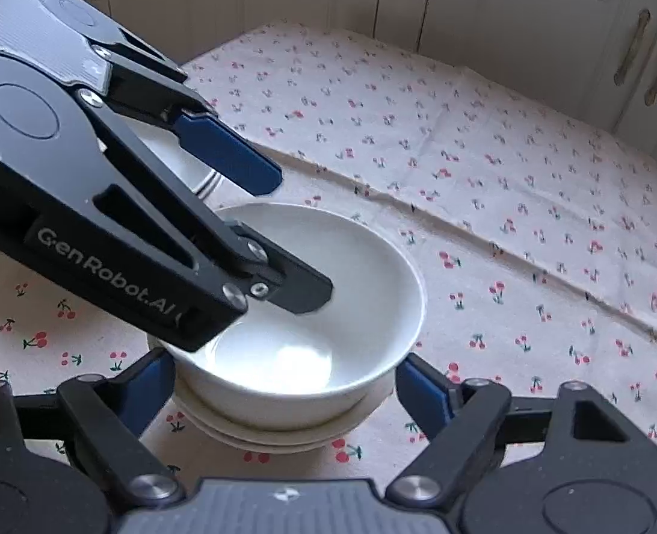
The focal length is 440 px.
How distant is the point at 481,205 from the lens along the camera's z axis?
0.360 metres

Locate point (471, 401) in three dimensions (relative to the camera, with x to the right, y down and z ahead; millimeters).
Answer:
(32, 30, 93)

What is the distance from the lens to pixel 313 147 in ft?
1.270

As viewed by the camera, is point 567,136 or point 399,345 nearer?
point 399,345

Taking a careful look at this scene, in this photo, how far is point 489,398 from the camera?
9.4 cm

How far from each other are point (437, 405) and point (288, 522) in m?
0.069

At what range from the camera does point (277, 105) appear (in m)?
0.427

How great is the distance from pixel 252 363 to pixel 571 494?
13.6 centimetres

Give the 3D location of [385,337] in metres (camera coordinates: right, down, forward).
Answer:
(0.022, 0.026, 0.167)

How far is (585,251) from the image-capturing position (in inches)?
13.35

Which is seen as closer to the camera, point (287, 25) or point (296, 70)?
point (296, 70)

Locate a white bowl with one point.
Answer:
[338,298]

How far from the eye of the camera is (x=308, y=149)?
0.387 meters

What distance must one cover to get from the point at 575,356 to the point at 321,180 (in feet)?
0.772

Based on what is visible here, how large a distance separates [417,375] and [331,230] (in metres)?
0.085

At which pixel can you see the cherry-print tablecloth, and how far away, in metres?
(452,154), 0.401 metres

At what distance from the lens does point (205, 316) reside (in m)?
0.094

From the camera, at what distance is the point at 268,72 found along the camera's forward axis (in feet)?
1.540

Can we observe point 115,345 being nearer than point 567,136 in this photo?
Yes
